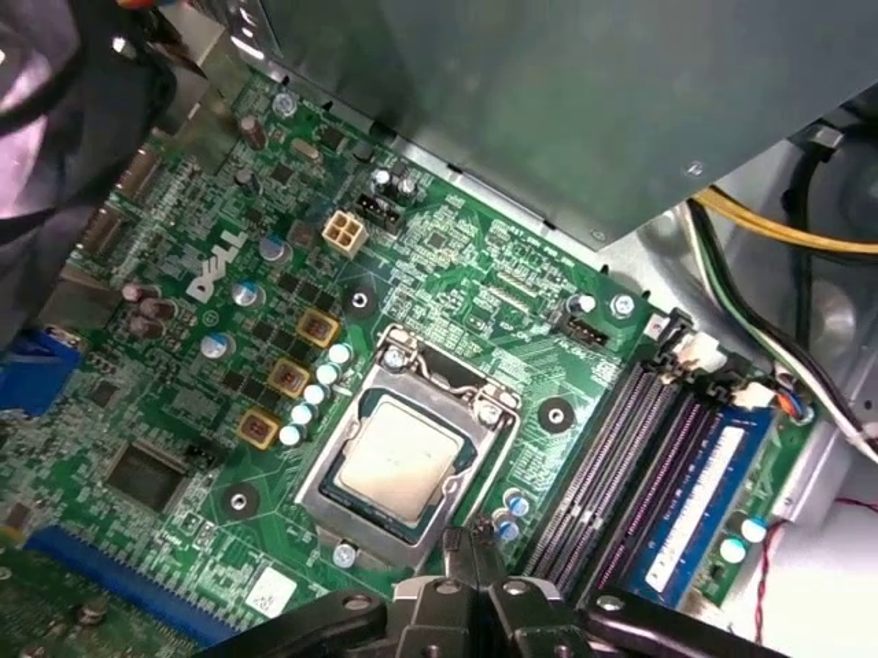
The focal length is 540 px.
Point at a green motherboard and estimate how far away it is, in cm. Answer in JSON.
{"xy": [443, 267], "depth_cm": 18.3}
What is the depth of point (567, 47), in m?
0.107
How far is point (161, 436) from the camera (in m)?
0.173
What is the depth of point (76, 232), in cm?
12.6
